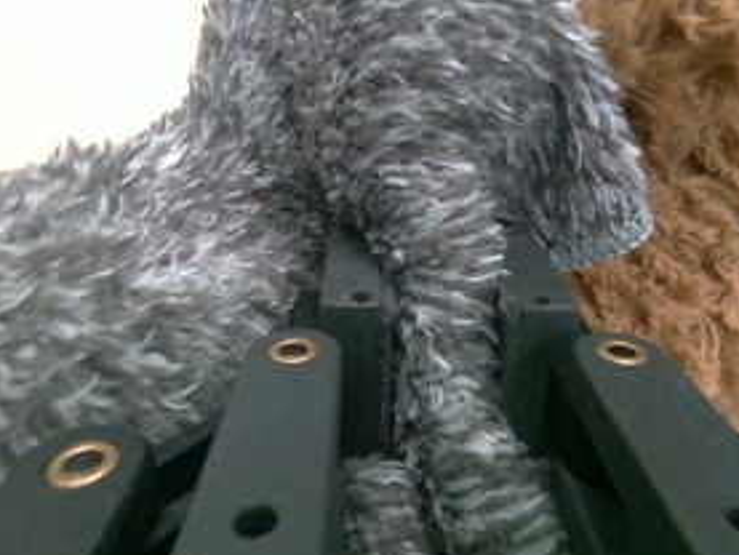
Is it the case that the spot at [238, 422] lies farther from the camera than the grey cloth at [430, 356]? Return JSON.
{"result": false}
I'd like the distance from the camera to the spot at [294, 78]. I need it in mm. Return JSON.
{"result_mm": 99}
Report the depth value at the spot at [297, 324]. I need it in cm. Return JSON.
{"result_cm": 9.2}
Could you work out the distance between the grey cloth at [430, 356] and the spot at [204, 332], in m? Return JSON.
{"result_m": 0.034}
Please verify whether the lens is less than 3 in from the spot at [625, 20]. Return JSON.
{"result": false}
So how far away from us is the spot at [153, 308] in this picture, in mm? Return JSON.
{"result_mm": 87}
